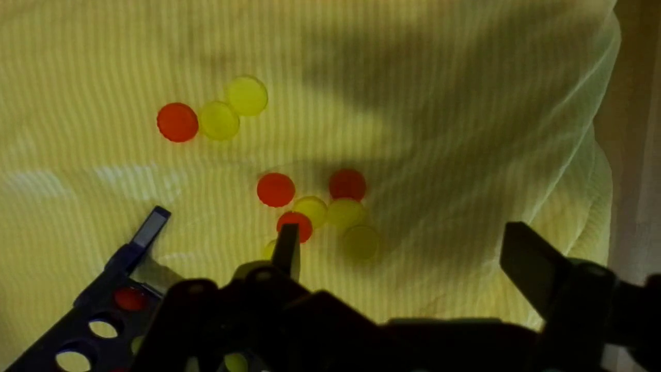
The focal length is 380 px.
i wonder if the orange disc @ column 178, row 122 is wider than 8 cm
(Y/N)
N
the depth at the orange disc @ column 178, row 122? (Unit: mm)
309 mm
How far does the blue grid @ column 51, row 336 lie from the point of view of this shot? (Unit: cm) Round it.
25 cm
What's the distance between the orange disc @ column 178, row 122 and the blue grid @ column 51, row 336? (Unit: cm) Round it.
17 cm
